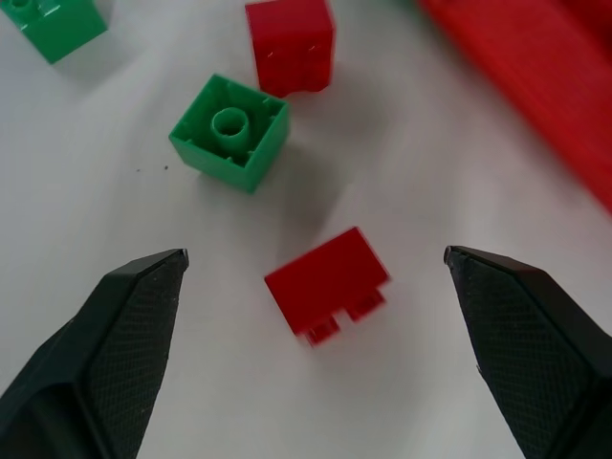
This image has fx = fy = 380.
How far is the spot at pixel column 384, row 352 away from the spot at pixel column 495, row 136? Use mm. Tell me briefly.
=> I get 106 millimetres.
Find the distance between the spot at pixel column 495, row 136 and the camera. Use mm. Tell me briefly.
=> The camera is 165 millimetres from the spot at pixel column 495, row 136.
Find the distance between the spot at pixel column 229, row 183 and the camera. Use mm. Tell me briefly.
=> Its depth is about 149 millimetres.
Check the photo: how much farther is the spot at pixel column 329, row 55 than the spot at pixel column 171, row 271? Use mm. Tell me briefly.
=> Close to 57 millimetres.
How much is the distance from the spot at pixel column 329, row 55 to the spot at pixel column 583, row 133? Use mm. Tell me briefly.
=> I get 96 millimetres.
